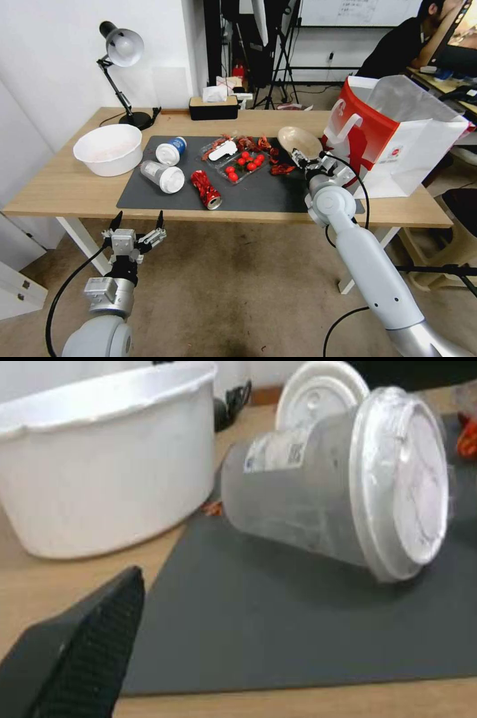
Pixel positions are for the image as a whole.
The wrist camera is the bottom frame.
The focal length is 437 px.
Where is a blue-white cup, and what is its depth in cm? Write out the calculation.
Location: (294, 483)
Opposite edges: (259, 535), (446, 463)
Span in the image = sqrt((446 - 259)^2 + (535 - 463)^2) = 200 px
Physical span ≈ 12.9 cm
Depth = focal length * physical span / span in the image = 437 * 12.9 / 200 = 28.2 cm
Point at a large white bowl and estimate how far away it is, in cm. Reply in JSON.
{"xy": [98, 451], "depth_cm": 32.0}
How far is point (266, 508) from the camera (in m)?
0.291
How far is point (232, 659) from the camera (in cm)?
23.1
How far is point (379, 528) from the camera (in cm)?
22.7
